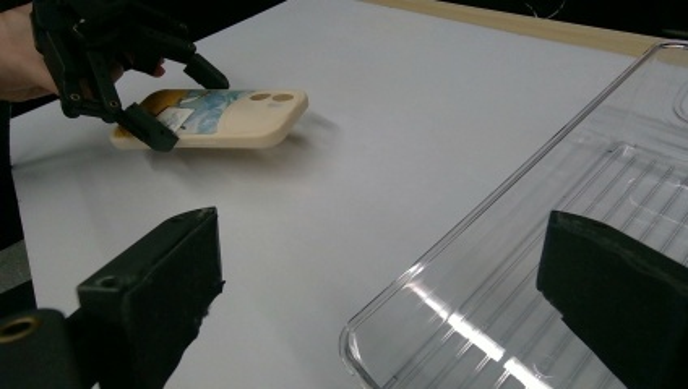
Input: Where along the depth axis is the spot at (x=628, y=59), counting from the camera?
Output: 321 mm
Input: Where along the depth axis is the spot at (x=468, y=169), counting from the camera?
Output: 261 mm
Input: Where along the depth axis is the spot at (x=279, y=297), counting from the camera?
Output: 214 mm
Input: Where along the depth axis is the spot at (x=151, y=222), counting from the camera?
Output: 281 mm
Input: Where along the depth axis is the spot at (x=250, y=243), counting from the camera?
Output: 247 mm
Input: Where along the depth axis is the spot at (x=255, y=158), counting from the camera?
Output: 316 mm
